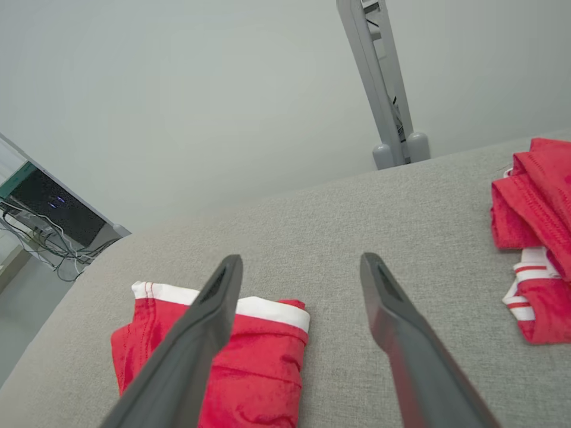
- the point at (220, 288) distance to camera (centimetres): 8.9
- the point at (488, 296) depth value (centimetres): 19.6
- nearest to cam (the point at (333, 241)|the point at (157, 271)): point at (333, 241)
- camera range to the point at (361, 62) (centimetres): 53.6
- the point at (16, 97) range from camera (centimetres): 77.7
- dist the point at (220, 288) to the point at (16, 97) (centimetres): 101.3
